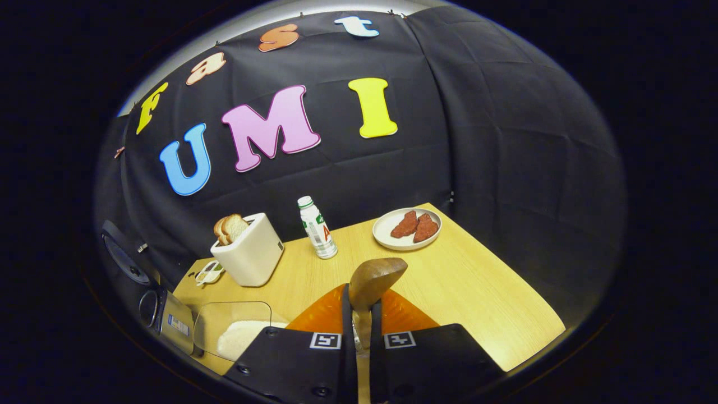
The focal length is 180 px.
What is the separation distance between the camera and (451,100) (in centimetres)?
63.1

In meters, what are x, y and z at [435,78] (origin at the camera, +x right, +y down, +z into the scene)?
(0.384, -0.734, 0.623)

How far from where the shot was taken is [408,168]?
2.494ft

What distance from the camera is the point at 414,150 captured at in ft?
2.423

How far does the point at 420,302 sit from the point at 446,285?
6.8 cm

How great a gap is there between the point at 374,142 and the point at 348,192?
25.8cm

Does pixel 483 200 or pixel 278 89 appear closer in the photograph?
pixel 278 89

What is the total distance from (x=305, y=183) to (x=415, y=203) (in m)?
0.507

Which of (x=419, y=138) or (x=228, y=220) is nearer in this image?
(x=228, y=220)

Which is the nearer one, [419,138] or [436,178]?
[419,138]

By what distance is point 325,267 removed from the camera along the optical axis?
0.466 meters

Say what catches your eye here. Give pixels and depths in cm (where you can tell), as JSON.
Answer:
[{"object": "wooden spoon", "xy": [376, 276]}, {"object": "small bottle", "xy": [317, 227], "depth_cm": 46.5}, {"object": "wooden table", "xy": [477, 281], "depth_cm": 27.7}, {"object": "white toaster", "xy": [249, 252], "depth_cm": 40.3}]

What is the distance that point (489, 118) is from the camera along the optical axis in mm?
532

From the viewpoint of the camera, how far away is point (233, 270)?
38.1cm

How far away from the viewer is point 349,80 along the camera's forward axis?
56.7 centimetres

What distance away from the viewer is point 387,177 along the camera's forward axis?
750mm

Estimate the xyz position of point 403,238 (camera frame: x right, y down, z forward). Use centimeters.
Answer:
(12.4, 10.4, 49.1)

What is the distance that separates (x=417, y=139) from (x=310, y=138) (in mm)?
459
